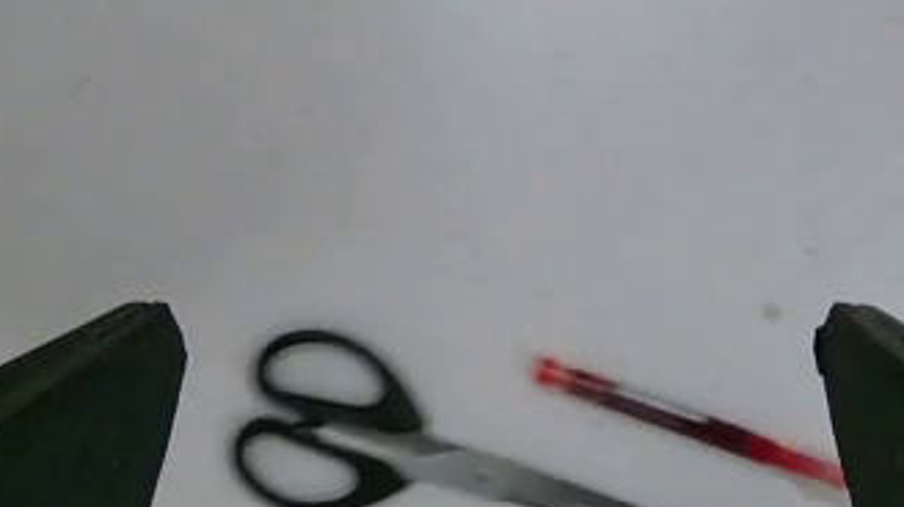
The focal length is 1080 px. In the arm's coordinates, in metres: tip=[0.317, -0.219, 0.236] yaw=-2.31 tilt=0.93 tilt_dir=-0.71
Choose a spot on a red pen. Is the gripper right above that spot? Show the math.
Red pen: at (552, 373)
Going straight down, the gripper lands at: (555, 280)
Gap right in the image: about -0.001 m
Gap up in the image: about -0.031 m
Image right, in the arm's axes = (cos(yaw), sin(yaw)) = (cos(-2.31), sin(-2.31)) = (-0.674, -0.739)
Image up, in the arm's axes = (-sin(yaw), cos(yaw)) = (0.739, -0.674)
Move = gap right * image right + gap up * image up = -0.001 * (-0.674, -0.739) + (-0.031) * (0.739, -0.674) = (-0.022, 0.022) m
New position = tip + move = (0.317, -0.219) + (-0.022, 0.022) = (0.295, -0.197) m
Distance to move = sqrt((-0.022)^2 + 0.022^2) = 0.031 m
Lined up (within 0.02 m)? 0.031 >= 0.02, so no
